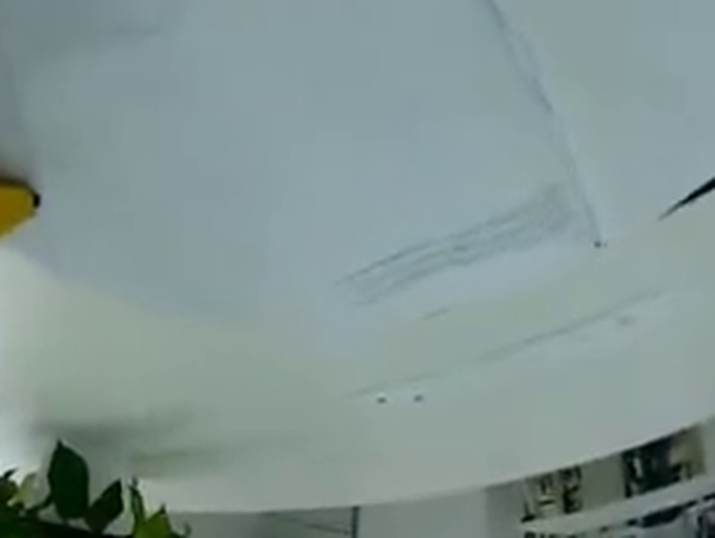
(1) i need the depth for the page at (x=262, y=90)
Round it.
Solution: 0.19 m
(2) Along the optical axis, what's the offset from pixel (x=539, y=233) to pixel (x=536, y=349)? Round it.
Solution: 0.15 m
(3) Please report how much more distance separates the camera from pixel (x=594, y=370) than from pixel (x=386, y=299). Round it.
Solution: 0.17 m
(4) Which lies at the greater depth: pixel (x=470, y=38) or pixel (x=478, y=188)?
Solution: Pixel (x=478, y=188)
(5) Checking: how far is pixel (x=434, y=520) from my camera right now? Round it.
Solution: 2.65 m
